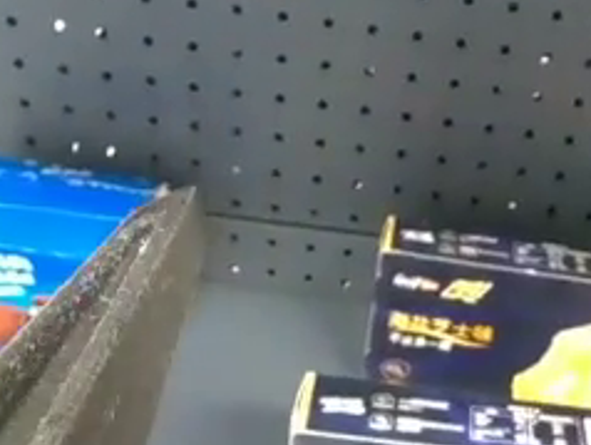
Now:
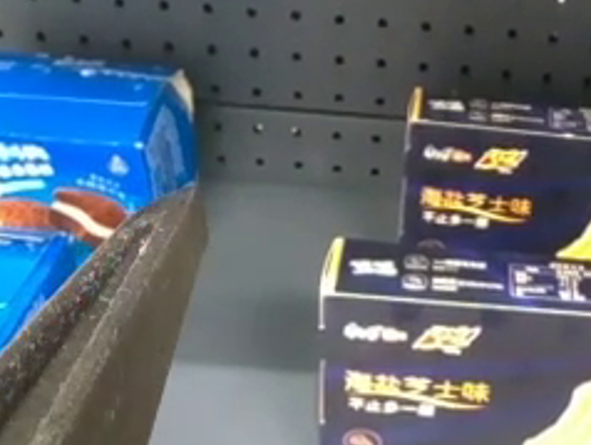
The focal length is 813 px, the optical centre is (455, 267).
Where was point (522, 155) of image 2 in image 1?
[486, 287]
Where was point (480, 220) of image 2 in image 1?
[444, 343]
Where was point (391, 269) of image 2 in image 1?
[359, 408]
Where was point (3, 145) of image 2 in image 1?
out of view
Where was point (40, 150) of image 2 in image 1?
[24, 260]
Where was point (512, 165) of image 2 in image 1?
[477, 296]
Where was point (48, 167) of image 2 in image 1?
[29, 277]
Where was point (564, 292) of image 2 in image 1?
[520, 435]
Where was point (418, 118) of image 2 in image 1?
[390, 247]
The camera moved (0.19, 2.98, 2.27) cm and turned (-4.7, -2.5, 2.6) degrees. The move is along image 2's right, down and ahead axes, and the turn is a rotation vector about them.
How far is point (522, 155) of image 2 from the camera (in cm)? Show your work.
Match in image 1: (486, 287)
Lens distortion: small
Corrected for the turn = (486, 287) rotated by (4.7, 2.5, -2.6) degrees = (521, 218)
Disparity in y = 218 - 155 = 63 px
Pixels from centre = 218 - 267 = -49 px
Depth = (focal length × move down - pixels from centre × move ahead) / disparity = (813 × 2.98 - (-49) × 2.27) / 63 = (2422.74 - (-111.23)) / 63 = 2533.97 / 63 = 40.2 cm
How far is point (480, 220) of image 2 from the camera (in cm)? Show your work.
Match in image 1: (444, 343)
Lens distortion: small
Corrected for the turn = (444, 343) rotated by (4.7, 2.5, -2.6) degrees = (481, 276)
Disparity in y = 276 - 220 = 56 px
Pixels from centre = 276 - 267 = 9 px
Depth = (focal length × move down - pixels from centre × move ahead) / disparity = (813 × 2.98 - 9 × 2.27) / 56 = (2422.74 - 20.43) / 56 = 2402.31 / 56 = 42.9 cm
